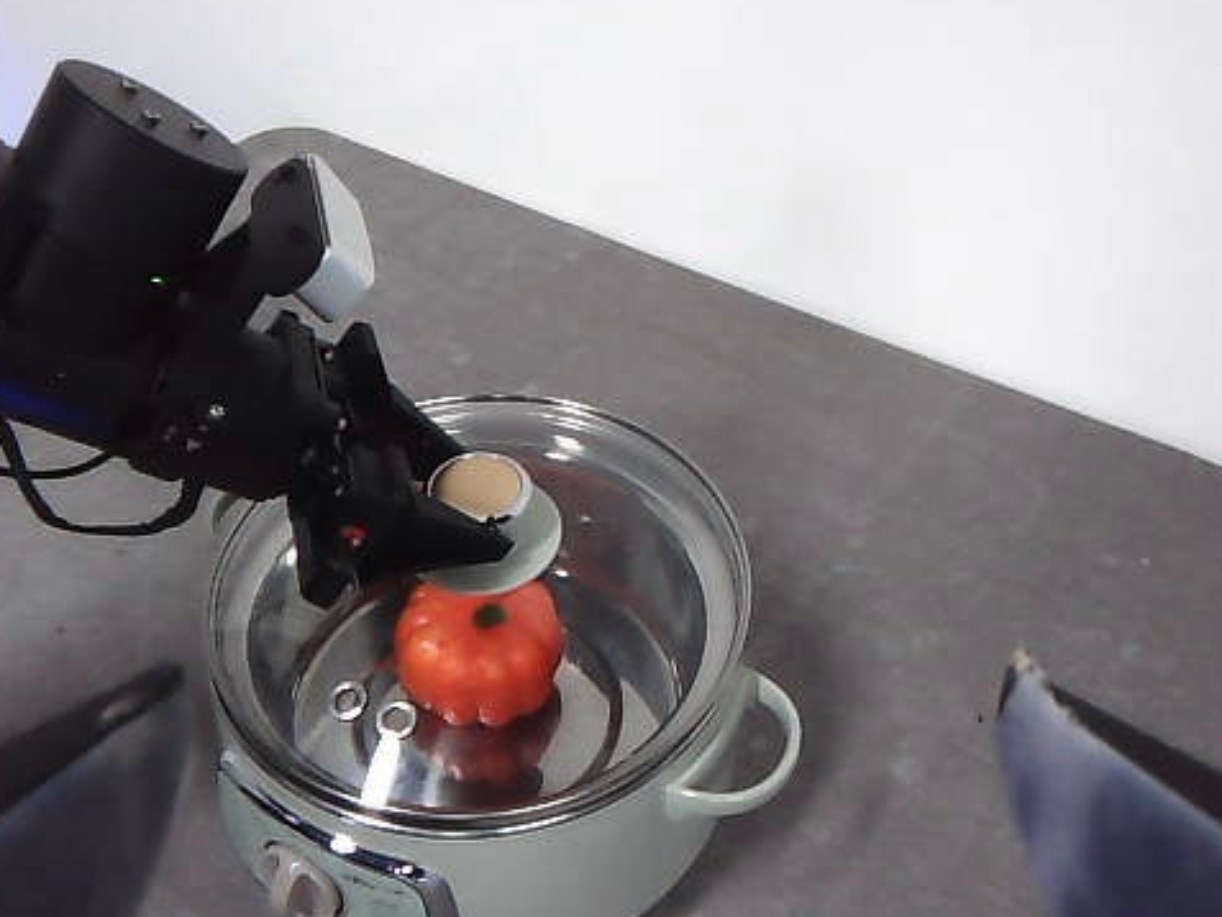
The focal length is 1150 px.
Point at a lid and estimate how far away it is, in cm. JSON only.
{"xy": [649, 572], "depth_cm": 59.0}
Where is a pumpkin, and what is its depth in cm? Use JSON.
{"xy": [480, 657], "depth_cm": 53.8}
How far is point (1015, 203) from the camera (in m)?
0.769
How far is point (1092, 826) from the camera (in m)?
0.111
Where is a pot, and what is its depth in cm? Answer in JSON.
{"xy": [429, 841], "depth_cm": 43.6}
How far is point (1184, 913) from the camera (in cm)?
9.8
